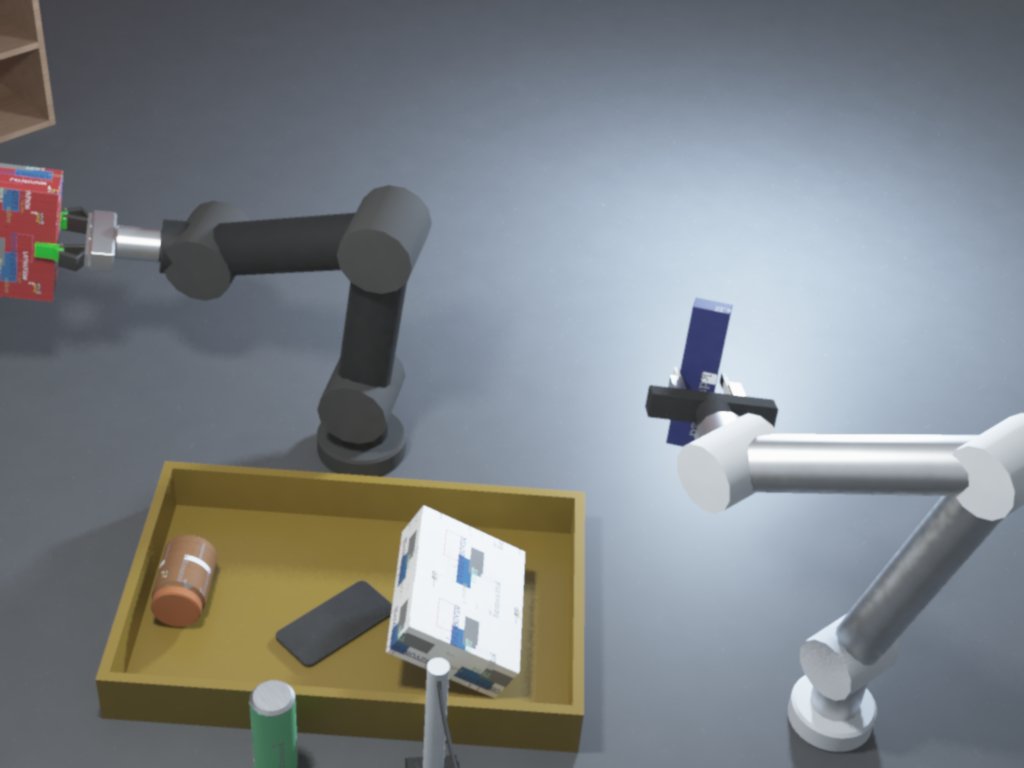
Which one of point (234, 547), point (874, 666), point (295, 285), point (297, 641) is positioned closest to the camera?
point (874, 666)

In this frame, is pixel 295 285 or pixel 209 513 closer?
pixel 209 513

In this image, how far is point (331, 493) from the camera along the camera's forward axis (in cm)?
221.6

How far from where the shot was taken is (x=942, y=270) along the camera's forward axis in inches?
111.91

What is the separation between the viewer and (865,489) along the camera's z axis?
65.24 inches

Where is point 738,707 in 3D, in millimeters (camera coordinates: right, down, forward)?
(296, 422, 2023)

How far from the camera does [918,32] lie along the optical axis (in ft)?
11.81

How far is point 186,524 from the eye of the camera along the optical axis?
7.262 feet

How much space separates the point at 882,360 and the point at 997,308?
0.29m

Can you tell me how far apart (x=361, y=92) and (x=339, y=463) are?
1.17 m

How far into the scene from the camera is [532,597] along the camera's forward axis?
2.15 metres

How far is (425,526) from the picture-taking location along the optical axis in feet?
6.77

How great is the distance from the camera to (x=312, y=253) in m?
2.14

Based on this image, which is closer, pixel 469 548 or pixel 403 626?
pixel 403 626

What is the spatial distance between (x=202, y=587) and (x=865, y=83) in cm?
201.2

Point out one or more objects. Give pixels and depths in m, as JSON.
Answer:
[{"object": "phone", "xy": [334, 623], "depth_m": 2.076}]

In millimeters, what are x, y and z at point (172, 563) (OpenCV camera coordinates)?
(-451, 239, 2060)

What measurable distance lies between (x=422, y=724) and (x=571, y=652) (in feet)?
0.73
